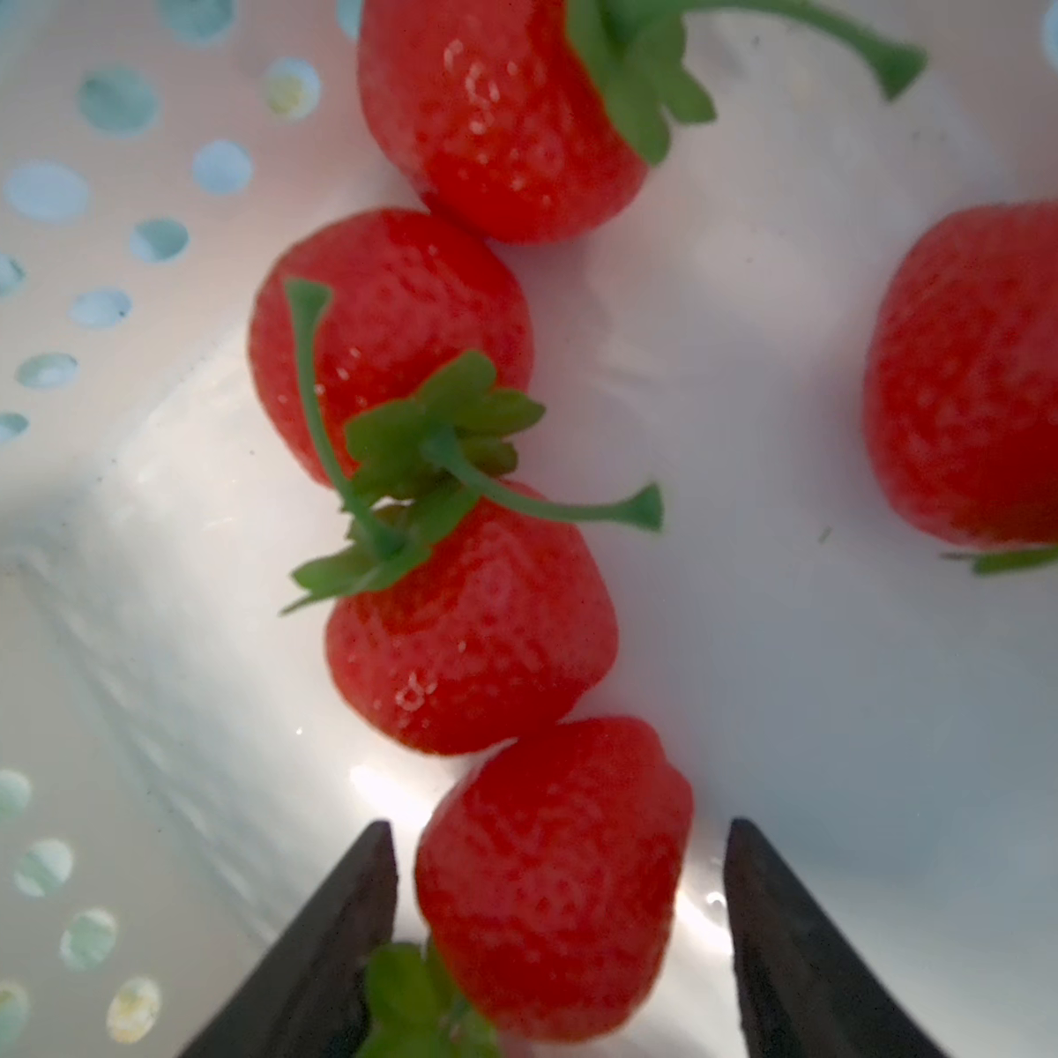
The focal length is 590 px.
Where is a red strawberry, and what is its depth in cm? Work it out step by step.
Location: (554, 843)
Edge pixels: (418, 848), (674, 896)
Size in the image = sqrt((674 - 418)^2 + (896 - 848)^2) = 260 px
Real size: about 3.7 cm
Distance from the camera = focal length * real size / size in the image = 590 * 3.7 / 260 = 8.4 cm
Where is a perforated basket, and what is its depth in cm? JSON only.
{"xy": [26, 777], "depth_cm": 11.9}
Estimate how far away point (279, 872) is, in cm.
12.6
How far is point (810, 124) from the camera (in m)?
0.09
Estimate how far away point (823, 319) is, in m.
0.09
